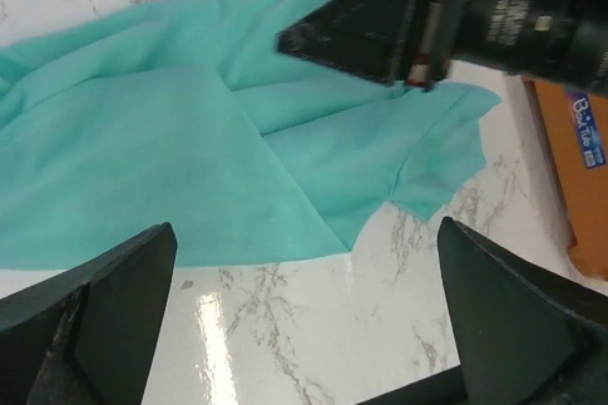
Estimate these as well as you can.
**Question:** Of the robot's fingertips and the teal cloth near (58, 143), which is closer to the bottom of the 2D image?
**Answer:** the robot's fingertips

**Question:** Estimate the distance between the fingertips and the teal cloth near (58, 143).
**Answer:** 30.7cm

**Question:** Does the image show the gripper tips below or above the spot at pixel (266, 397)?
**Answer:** above

